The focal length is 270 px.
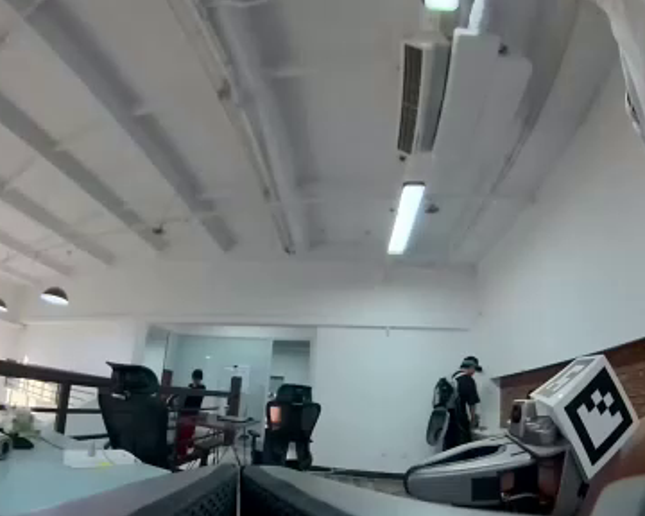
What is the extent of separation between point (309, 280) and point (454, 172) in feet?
8.355

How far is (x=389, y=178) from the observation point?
3.395 metres

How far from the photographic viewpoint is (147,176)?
3.301 m

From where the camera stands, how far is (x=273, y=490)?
0.230ft

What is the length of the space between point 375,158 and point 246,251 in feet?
8.967

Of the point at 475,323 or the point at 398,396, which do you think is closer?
the point at 398,396

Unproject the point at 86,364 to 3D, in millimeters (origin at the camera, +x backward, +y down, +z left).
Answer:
(-3730, 1951, 4654)

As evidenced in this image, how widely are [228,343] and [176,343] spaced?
1267mm

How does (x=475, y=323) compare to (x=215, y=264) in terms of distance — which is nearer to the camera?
(x=475, y=323)

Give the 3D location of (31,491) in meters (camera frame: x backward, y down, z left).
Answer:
(-0.190, 0.444, 0.557)

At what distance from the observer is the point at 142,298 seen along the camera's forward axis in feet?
14.527

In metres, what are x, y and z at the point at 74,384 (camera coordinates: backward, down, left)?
(-0.997, 0.673, 1.409)

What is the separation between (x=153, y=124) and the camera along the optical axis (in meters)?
2.602

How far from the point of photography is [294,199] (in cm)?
348.4

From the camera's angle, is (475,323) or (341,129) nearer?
(341,129)

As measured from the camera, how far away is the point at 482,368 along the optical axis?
3649mm

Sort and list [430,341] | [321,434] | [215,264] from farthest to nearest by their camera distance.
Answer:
[215,264], [430,341], [321,434]

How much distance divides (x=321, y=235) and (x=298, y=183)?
3.827 ft

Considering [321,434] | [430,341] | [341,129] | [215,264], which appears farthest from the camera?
[215,264]

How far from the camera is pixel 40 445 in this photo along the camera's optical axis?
0.409 metres

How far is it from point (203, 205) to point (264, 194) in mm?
1108

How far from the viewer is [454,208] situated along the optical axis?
3577 mm

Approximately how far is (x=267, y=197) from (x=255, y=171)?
0.490m
